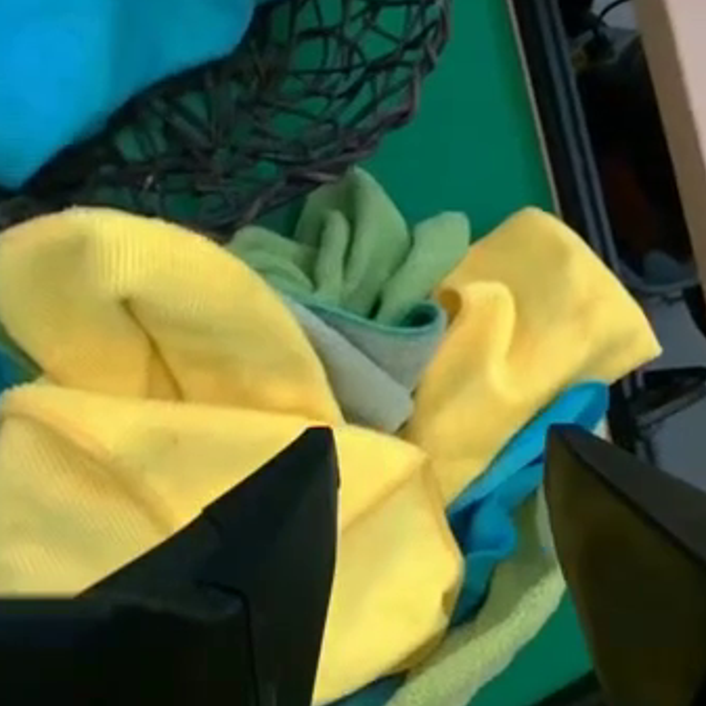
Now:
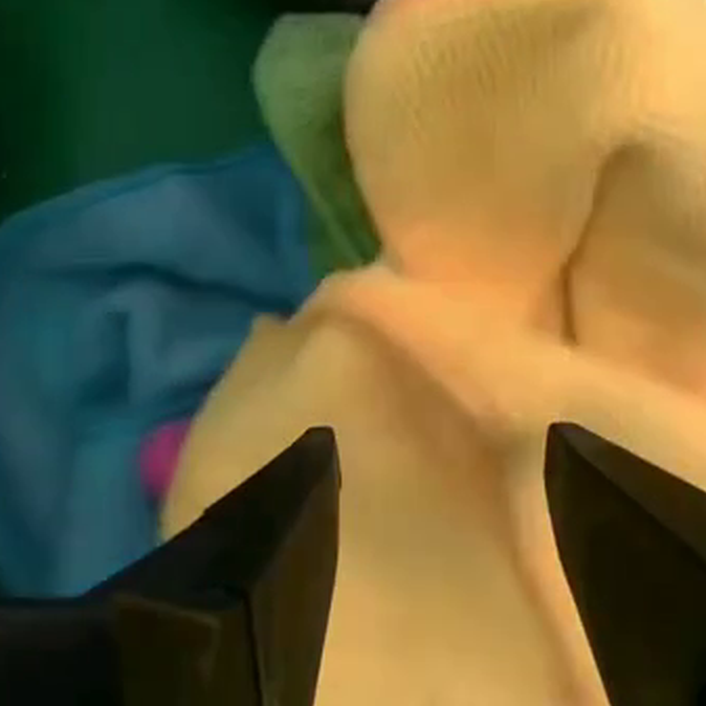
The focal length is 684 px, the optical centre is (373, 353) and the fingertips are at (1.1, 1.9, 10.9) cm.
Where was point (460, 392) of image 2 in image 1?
[82, 442]
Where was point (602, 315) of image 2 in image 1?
[187, 373]
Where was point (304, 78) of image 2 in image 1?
out of view
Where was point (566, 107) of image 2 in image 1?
[89, 286]
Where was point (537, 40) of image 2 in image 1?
[65, 257]
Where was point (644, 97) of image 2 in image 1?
[118, 276]
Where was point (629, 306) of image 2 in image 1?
[197, 365]
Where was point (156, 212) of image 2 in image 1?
out of view
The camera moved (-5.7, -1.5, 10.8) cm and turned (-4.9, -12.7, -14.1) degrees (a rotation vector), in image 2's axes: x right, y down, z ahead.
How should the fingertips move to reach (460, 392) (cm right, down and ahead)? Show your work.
In image 1: (82, 442)
Lens distortion: small
Without the rotation = (82, 442) rotated by (4.9, 12.7, 14.1) degrees = (243, 329)
Disparity in x = 243 − 460 = -217 px
Pixels from centre = 243 − 373 = -130 px
Depth = (focal length × move right − pixels from centre × move ahead) ÷ disparity = (684 × (-5.7) − (-130) × 10.8) ÷ (-217) = (-3898.8 − (-1404)) ÷ (-217) = -2494.8 ÷ (-217) = 11.5 cm
Right of the camera = (x − centre x) × depth ÷ focal length = (460 − 373) × 11.5 ÷ 684 = 1.5 cm
Down from the camera = (y − centre y) × depth ÷ focal length = (392 − 353) × 11.5 ÷ 684 = 0.7 cm
From the fingertips = (right, down, depth) − fingertips = (1.5, 0.7, 11.5) − (1.1, 1.9, 10.9) = (0.4, -1.2, 0.6) cm
Is that point where the fingertips would close? maybe
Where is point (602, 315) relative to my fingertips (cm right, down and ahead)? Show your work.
In image 1: (187, 373)
Lens distortion: small
Without the rotation = (187, 373) rotated by (4.9, 12.7, 14.1) degrees = (349, 289)
Disparity in x = 349 − 602 = -253 px
Pixels from centre = 349 − 373 = -24 px
Depth = (focal length × move right − pixels from centre × move ahead) ÷ disparity = (684 × (-5.7) − (-24) × 10.8) ÷ (-253) = (-3898.8 − (-259.2)) ÷ (-253) = -3639.6 ÷ (-253) = 14.4 cm
Right of the camera = (x − centre x) × depth ÷ focal length = (602 − 373) × 14.4 ÷ 684 = 4.8 cm
Down from the camera = (y − centre y) × depth ÷ focal length = (315 − 353) × 14.4 ÷ 684 = -0.8 cm
From the fingertips = (right, down, depth) − fingertips = (4.8, -0.8, 14.4) − (1.1, 1.9, 10.9) = (3.7, -2.7, 3.5) cm
Is that point where the fingertips would close? no
